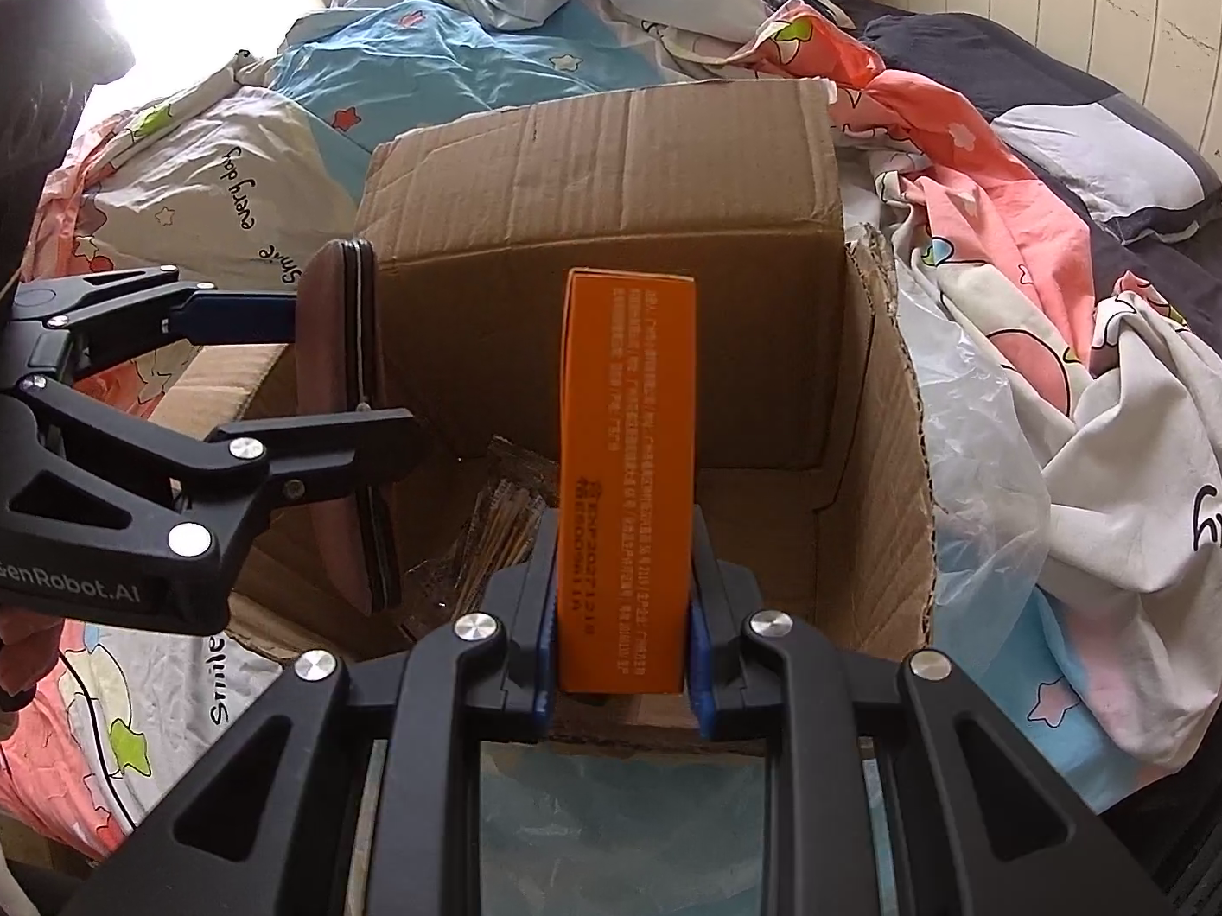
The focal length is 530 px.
Suppose a camera move to centre the dark red textured case at (327, 362) is too large. Which side of centre will the dark red textured case at (327, 362) end up on, right or left? -> right
Would cropping away the left half of this picture keep the part of the dark red textured case at (327, 362) in view? -> no
